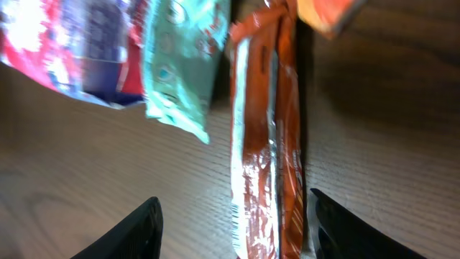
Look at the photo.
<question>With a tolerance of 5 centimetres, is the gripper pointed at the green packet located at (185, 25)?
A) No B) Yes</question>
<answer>A</answer>
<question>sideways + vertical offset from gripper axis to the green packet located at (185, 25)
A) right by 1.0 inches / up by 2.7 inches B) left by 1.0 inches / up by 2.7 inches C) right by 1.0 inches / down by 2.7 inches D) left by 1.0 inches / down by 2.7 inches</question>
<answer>B</answer>
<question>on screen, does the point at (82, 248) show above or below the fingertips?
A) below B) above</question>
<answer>A</answer>
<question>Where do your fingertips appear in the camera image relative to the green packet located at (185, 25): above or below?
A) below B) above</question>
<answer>A</answer>
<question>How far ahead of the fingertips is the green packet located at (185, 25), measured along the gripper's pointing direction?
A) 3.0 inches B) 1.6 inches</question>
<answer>A</answer>
